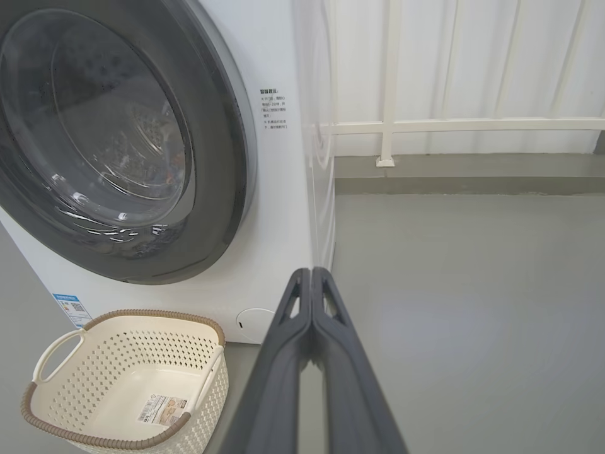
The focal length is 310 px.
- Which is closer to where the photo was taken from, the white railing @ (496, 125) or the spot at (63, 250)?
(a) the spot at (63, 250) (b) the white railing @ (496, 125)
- a
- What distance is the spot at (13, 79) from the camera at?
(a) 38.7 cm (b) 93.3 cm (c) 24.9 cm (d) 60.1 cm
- a
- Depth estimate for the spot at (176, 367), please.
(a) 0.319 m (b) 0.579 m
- b
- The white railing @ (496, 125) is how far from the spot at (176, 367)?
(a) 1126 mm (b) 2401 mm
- a
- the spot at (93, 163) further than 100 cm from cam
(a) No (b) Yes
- a
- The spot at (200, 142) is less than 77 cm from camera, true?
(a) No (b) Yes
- b
